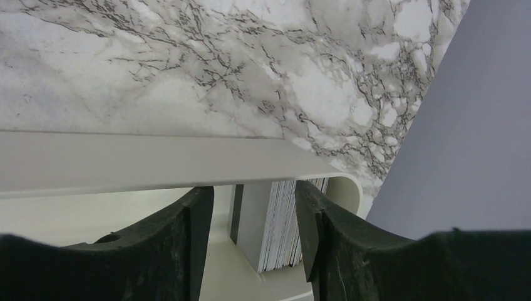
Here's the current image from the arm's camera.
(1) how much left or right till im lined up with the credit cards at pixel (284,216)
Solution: Right by 2 centimeters.
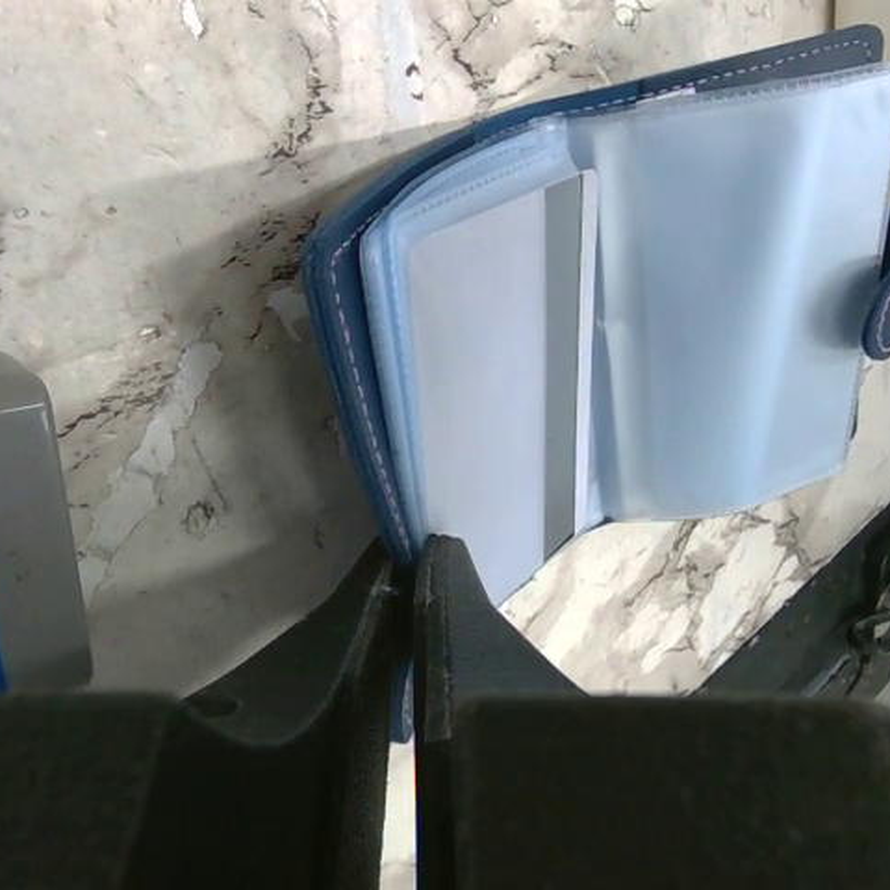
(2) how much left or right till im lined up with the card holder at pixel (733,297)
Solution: Right by 6 centimeters.
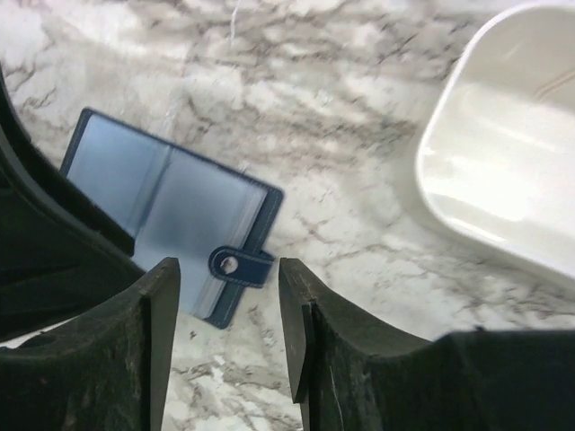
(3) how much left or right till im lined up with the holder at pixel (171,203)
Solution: Left by 4 centimeters.
